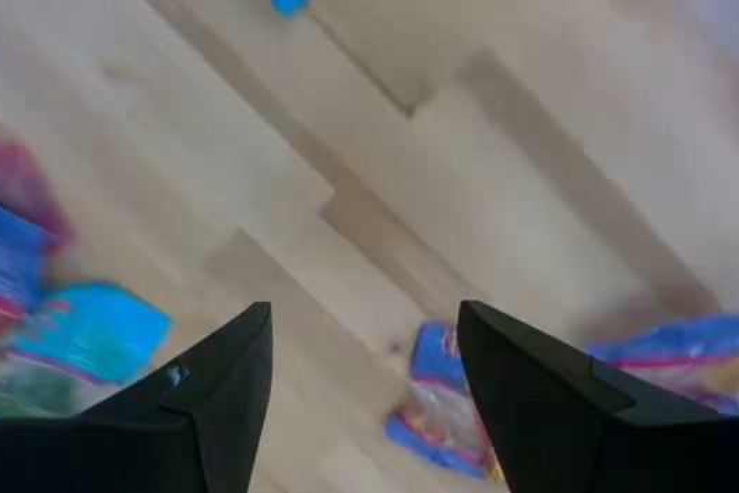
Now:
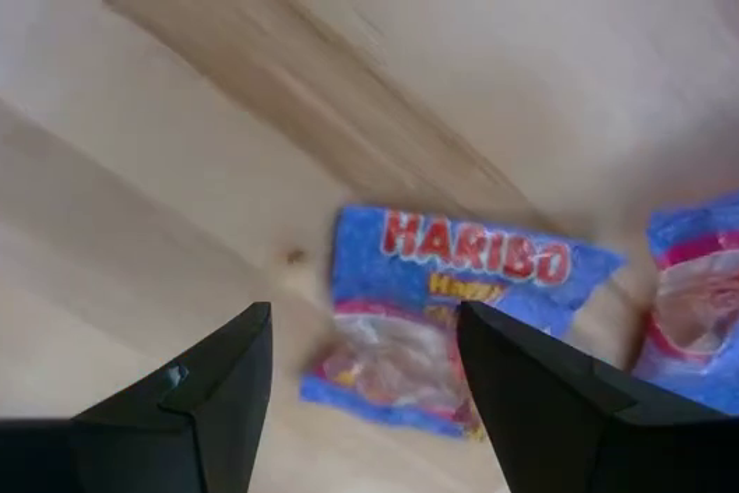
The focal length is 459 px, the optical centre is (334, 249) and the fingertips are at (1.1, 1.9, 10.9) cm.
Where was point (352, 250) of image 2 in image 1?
[427, 347]
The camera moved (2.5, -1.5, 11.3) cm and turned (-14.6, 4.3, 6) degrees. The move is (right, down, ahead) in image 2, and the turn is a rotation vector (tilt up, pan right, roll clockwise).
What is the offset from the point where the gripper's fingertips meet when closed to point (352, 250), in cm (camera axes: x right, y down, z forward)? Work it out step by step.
Same point in image 1: (427, 347)
Lens distortion: small
With the camera's turn undone = (427, 347) rotated by (14.6, -4.3, -6) degrees = (393, 220)
Disparity in x = 393 − 352 = 41 px
Pixels from centre = 393 − 334 = 59 px
Depth = (focal length × move right − pixels from centre × move ahead) ÷ disparity = (459 × 2.5 − 59 × 11.3) ÷ 41 = (1147.5 − 666.7) ÷ 41 = 480.8 ÷ 41 = 11.7 cm
Right of the camera = (x − centre x) × depth ÷ focal length = (352 − 334) × 11.7 ÷ 459 = 0.5 cm
Down from the camera = (y − centre y) × depth ÷ focal length = (250 − 249) × 11.7 ÷ 459 = 0.0 cm
From the fingertips = (right, down, depth) − fingertips = (0.5, 0.0, 11.7) − (1.1, 1.9, 10.9) = (-0.6, -1.9, 0.8) cm
Is that point where the fingertips would close? maybe
